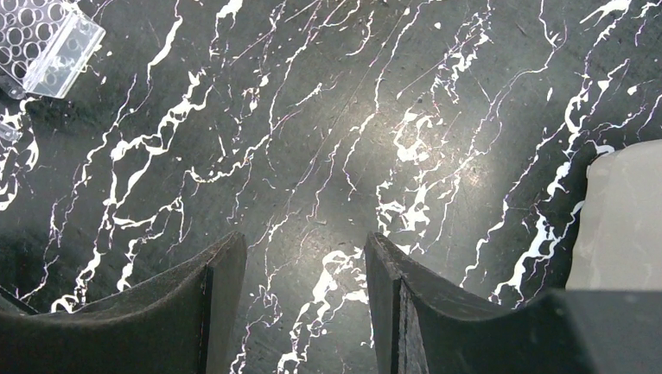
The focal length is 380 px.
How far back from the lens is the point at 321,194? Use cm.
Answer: Somewhere near 31.9 cm.
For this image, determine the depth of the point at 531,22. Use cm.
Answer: Estimated at 29.3 cm.
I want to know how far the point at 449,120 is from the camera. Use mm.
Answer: Looks like 304 mm.
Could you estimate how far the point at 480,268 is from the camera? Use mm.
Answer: Roughly 311 mm.
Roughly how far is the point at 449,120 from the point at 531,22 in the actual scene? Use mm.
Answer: 95 mm
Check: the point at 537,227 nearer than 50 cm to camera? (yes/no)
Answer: Yes.
